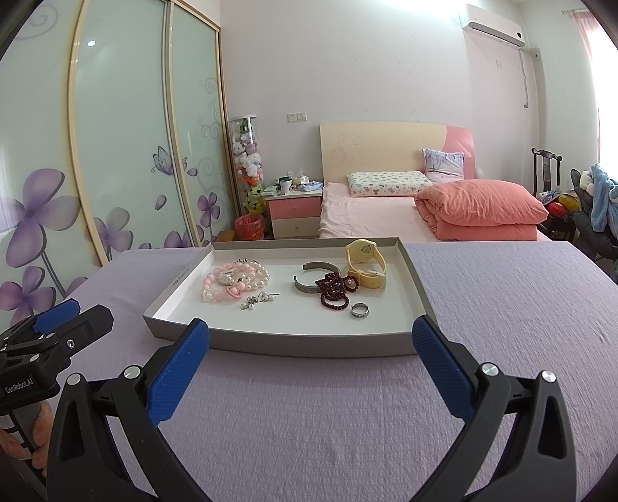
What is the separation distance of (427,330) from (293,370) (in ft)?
0.539

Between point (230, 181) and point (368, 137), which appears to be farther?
point (230, 181)

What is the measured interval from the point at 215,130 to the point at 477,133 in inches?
98.75

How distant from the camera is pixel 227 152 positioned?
6.935 feet

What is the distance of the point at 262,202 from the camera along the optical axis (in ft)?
6.988

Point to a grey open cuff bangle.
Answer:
[312, 277]

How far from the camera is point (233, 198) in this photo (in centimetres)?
229.1

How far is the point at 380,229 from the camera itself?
1231 millimetres

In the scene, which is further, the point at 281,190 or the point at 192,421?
the point at 281,190

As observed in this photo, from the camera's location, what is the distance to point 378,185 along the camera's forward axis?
1.705 m

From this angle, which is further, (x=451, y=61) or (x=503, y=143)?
(x=503, y=143)

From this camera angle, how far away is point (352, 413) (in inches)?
6.51

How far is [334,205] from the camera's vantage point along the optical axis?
1.630 metres

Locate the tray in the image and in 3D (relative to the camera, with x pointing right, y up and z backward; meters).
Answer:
(288,344), at (-0.019, -0.087, -0.215)

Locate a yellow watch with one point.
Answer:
(365, 265)

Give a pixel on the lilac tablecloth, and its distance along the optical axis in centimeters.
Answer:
[510,309], 23.0 centimeters

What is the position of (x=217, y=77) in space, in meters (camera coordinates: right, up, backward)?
(-0.864, 1.636, -1.760)

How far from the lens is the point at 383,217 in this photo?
1.384 metres

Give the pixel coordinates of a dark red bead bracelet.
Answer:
(336, 291)

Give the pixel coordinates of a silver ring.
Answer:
[359,311]

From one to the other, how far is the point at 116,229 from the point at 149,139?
1.912 feet

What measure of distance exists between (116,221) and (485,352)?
1.369m

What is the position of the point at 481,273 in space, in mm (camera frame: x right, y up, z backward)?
(269, -36, -311)
